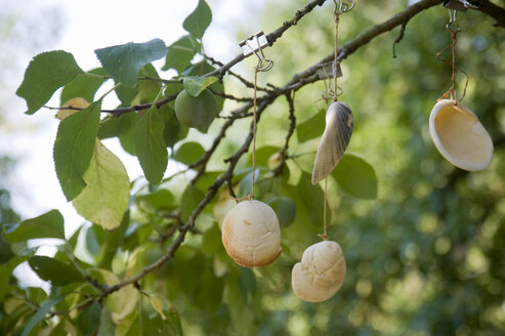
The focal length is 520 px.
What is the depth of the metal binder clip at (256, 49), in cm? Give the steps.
Endpoints: (251, 36), (266, 71)
Actual span ≈ 2.9 cm
Span in pixels = √((266 - 251)² + (71 - 36)²) = 38 px
Depth = focal length × actual span / span in pixels = 520 × 2.9 / 38 = 39.7 cm
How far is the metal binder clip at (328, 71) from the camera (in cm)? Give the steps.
Endpoints: (316, 72), (341, 69)
Actual span ≈ 2.4 cm
Span in pixels = √((341 - 316)² + (72 - 69)²) = 25 px
Depth = focal length × actual span / span in pixels = 520 × 2.4 / 25 = 49.9 cm
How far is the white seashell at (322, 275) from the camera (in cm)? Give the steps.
Endpoints: (320, 241), (320, 302)
Actual span ≈ 4.6 cm
Span in pixels = 302 - 241 = 61 px
Depth = focal length × actual span / span in pixels = 520 × 4.6 / 61 = 39.2 cm
